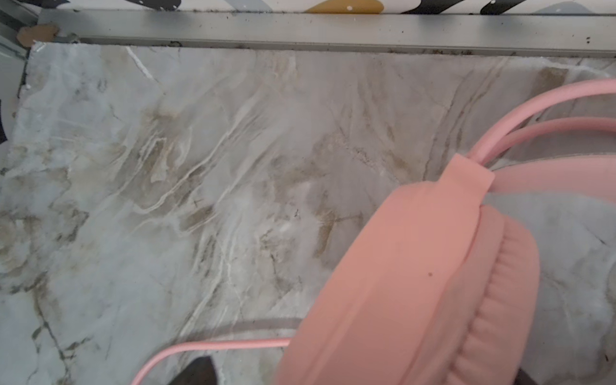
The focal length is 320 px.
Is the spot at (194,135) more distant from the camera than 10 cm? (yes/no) yes
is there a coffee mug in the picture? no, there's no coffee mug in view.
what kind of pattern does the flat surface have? it has a grey marble look with white and brownish veins.
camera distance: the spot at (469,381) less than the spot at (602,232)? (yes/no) yes
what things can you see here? there's a pair of pink headphones with a cable on a marbled surface, with a metal strip along the top edge.
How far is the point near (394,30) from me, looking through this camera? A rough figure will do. approximately 19 cm
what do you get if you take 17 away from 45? 28
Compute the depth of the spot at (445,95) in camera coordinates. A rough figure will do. approximately 17 cm
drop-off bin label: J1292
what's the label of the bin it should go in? it should go in the bin labelled J1292.
